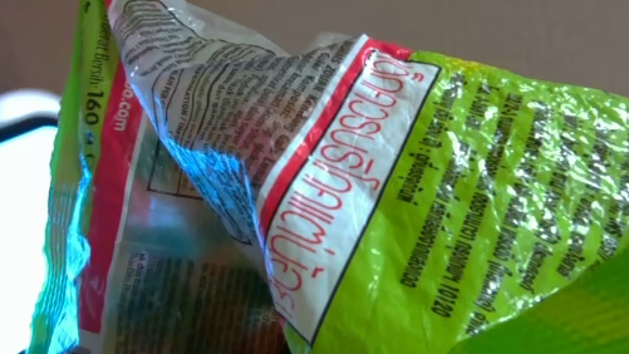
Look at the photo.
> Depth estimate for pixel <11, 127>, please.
5.6 in.
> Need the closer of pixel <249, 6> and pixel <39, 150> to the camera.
Pixel <39, 150>.
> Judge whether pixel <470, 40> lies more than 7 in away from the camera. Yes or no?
Yes.
